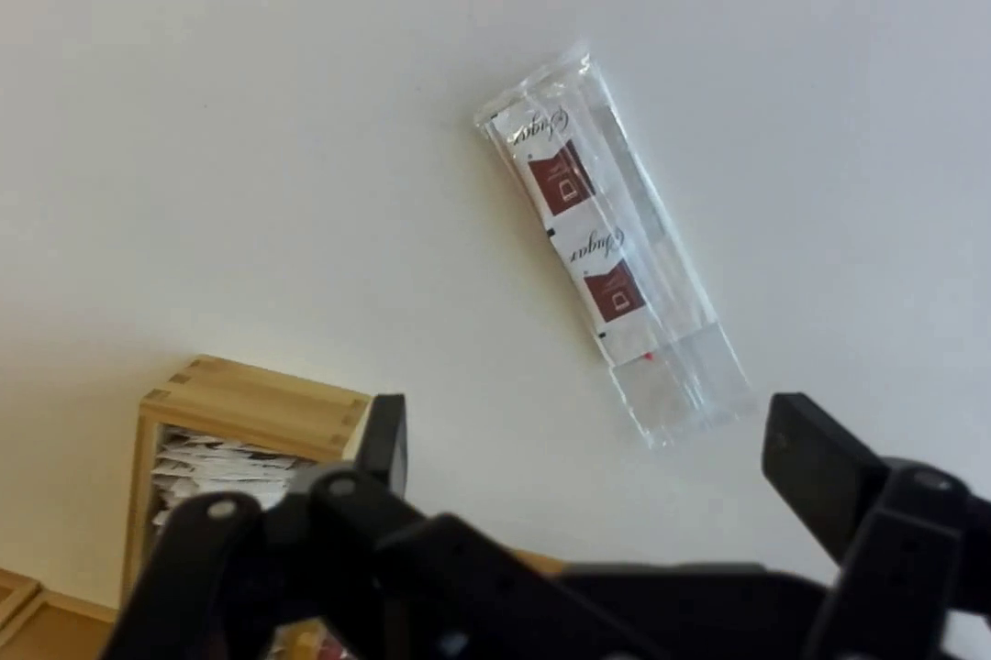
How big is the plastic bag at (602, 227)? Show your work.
Real size ~ 18.8 cm
Edge pixels: (528, 78), (703, 428)
Apparent size = sqrt((703 - 528)**2 + (428 - 78)**2) = 391 px
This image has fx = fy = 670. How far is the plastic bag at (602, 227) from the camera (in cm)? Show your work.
Depth = focal length * real size / apparent size = 670 * 18.8 / 391 = 32.2 cm
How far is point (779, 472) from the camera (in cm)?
15.4
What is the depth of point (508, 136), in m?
0.297
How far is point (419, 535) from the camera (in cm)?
9.5
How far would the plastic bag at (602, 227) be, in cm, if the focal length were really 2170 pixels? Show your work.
Depth = focal length * real size / apparent size = 2170 * 18.8 / 391 = 104.3 cm
